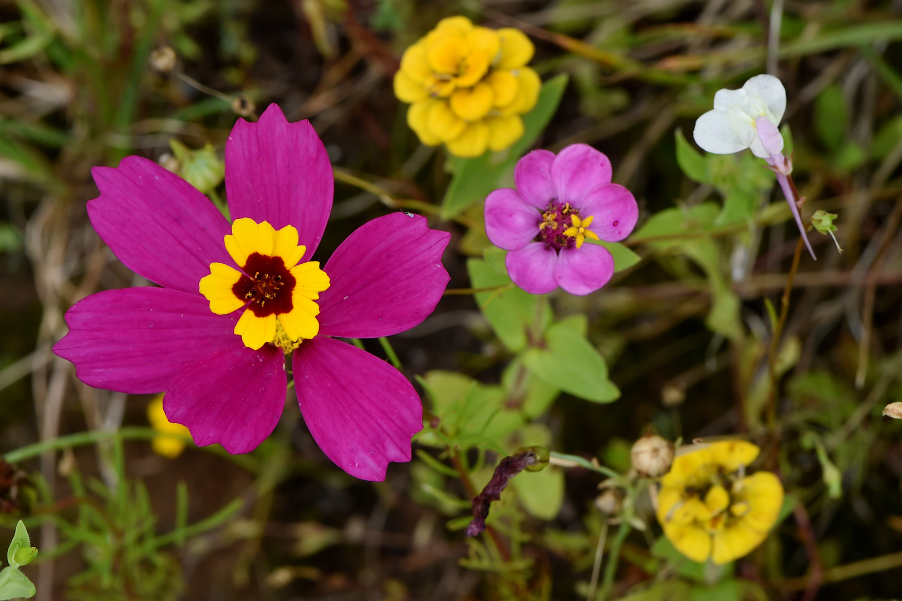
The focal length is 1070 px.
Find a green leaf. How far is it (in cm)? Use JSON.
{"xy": [499, 162], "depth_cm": 20.3}
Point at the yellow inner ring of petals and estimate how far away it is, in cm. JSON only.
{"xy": [299, 295], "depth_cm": 15.5}
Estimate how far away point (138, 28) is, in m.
0.26
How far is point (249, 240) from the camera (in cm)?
15.5
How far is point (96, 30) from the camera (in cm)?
25.5
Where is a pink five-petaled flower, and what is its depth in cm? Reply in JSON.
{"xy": [263, 302], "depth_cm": 16.0}
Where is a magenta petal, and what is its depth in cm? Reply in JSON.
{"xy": [142, 338], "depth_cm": 15.8}
